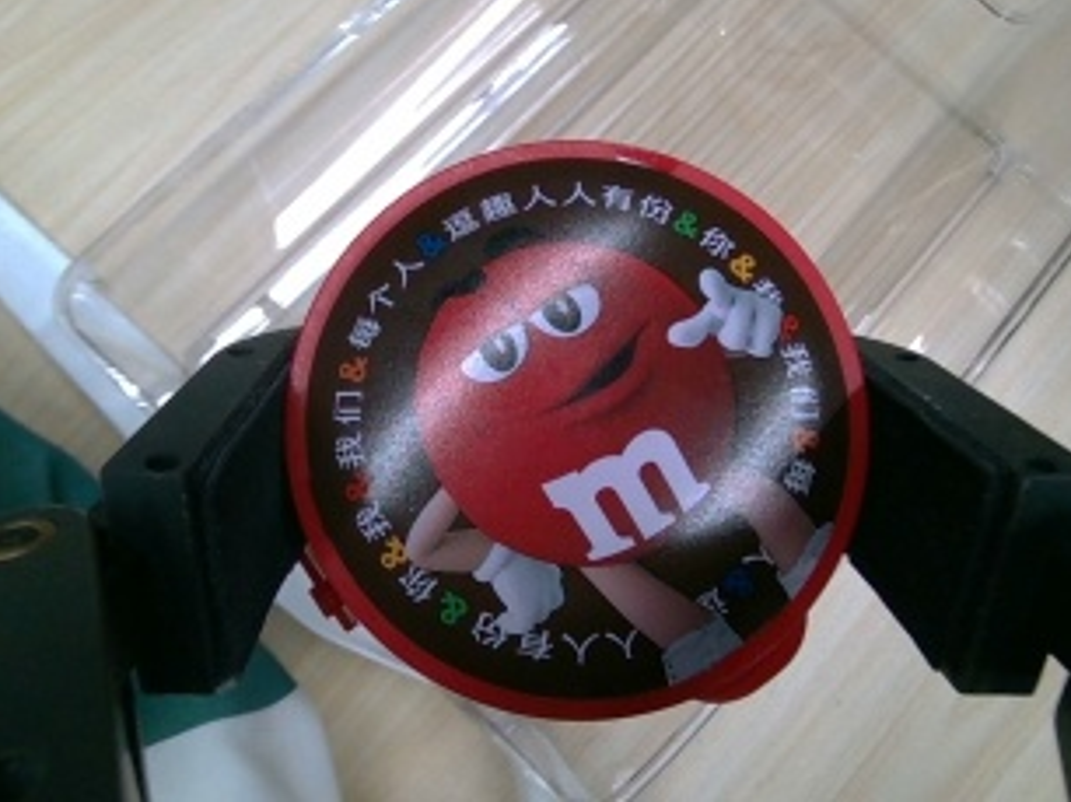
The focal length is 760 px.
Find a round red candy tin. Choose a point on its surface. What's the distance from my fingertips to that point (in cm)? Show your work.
Where the fingertips would meet: at (582, 395), depth: about 11.2 cm
Round red candy tin: at (579, 390), depth: about 7.6 cm
Forward = object depth - fingertip depth = 7.6 - 11.2 = -3.6 cm
Right of the fingertips: about -0.3 cm
Down from the fingertips: about -0.1 cm
Distance = sqrt(forward^2 + right^2 + down^2) = sqrt((-3.6)^2 + (-0.3)^2 + (-0.1)^2) = 3.6 cm
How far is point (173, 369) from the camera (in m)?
0.230
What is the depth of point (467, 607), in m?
0.074
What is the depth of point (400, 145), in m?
0.250
